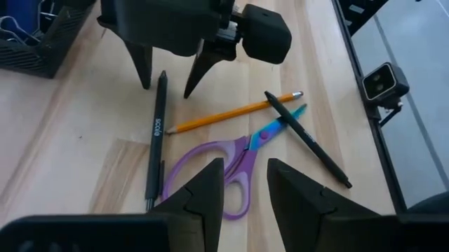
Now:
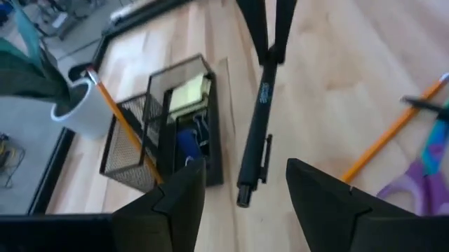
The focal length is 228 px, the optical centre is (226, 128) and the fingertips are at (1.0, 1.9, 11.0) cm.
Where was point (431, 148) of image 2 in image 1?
[262, 134]
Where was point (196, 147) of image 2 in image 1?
[34, 15]
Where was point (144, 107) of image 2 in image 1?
out of view
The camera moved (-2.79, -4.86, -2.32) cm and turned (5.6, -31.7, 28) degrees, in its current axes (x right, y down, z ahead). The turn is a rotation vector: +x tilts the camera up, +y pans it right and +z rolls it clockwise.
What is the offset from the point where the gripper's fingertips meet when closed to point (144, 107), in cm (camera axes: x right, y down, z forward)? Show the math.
Same point in image 1: out of view, so can't triangulate
Depth by eye: about 29.7 cm
Right of the camera = (x - centre x) * depth / focal length = (144 - 226) * 29.7 / 228 = -10.7 cm
Down from the camera = (y - centre y) * depth / focal length = (107 - 128) * 29.7 / 228 = -2.7 cm
Offset = (right, down, depth) - fingertips = (-10.7, -2.7, 29.7) - (1.0, 1.9, 11.0) = (-11.7, -4.6, 18.7) cm
Is that point where the fingertips would close? no
